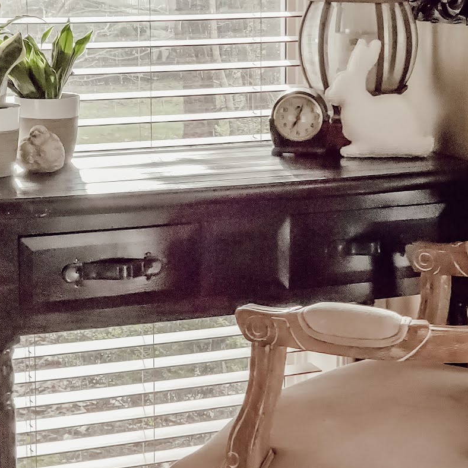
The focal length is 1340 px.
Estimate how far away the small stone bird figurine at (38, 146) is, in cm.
229.7
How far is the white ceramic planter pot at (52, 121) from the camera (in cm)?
239.5
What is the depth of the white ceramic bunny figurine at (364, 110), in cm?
247.1
